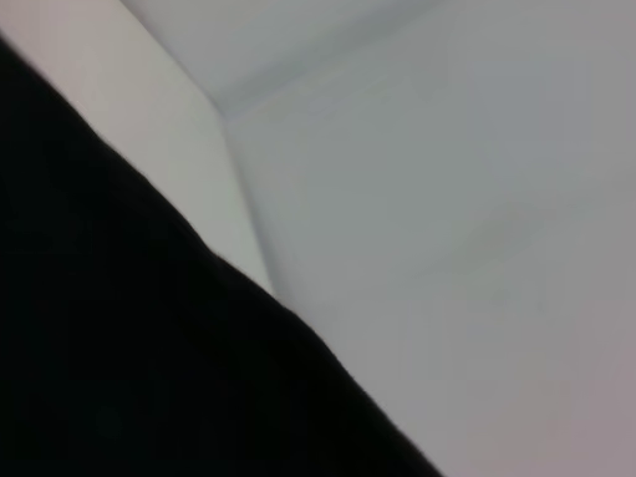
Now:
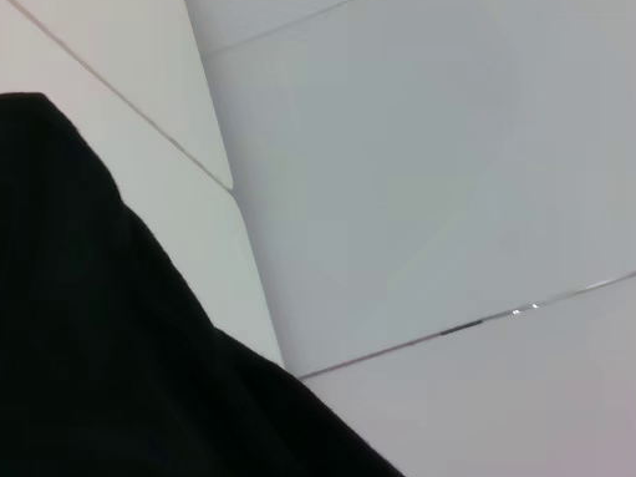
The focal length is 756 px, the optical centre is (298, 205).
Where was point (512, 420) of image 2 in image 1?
out of view
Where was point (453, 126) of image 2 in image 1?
[547, 413]
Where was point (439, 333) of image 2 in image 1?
out of view
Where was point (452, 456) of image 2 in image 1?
out of view
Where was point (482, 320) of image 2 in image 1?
out of view
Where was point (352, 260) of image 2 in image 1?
out of view
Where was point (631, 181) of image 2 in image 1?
out of view
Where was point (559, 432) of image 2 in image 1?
out of view
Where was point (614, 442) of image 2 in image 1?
out of view
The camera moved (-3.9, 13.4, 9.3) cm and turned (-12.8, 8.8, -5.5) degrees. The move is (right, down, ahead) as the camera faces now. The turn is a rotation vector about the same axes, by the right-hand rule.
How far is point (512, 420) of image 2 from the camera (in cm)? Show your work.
Same point in image 1: out of view, so can't triangulate
Estimated depth ≈ 72.5 cm
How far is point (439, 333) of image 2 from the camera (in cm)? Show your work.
Same point in image 1: out of view, so can't triangulate
Estimated depth ≈ 75.4 cm
